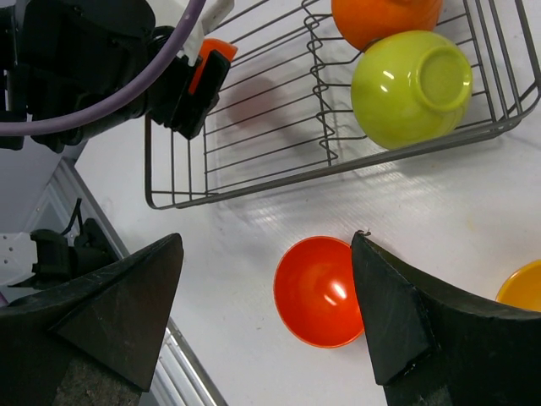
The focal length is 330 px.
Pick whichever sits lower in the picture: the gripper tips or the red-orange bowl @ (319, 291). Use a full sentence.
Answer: The red-orange bowl @ (319, 291) is lower in the picture.
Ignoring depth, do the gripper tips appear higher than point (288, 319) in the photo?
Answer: Yes.
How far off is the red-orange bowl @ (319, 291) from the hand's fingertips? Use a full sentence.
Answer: The red-orange bowl lies roughly 25.1 cm from the fingertips.
